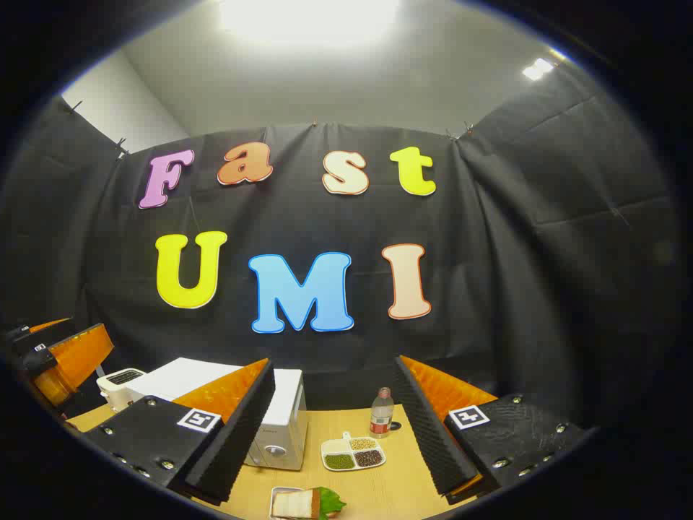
Q: Does the spot at (277, 131) appear closer to the camera than the spot at (361, 94) in this picture?
Options: Yes | No
A: Yes
Q: Next: the spot at (173, 311) or the spot at (175, 138), which is closer to the camera?
Options: the spot at (173, 311) | the spot at (175, 138)
A: the spot at (173, 311)
Q: Guess how far the spot at (280, 213) is from the lens.
Options: 20.7 in | 32.1 in | 8.6 in | 13.3 in
A: 32.1 in
Q: How far is the spot at (330, 409) from where the picture was taken?
Options: 28.0 in | 47.5 in | 80.5 in | 16.5 in
A: 28.0 in
Q: How far back from the lens is the spot at (429, 281)?
Options: 13.5 in | 53.0 in | 33.6 in | 21.3 in
A: 33.6 in
Q: Now find how far the spot at (175, 138) is from the spot at (330, 409).
Options: 112.0 in | 719.8 in | 387.1 in | 208.2 in
A: 112.0 in
Q: Taking depth into account, what's the distance between the spot at (173, 311) and the spot at (429, 281)?
Options: 21.7 in | 39.5 in
A: 39.5 in
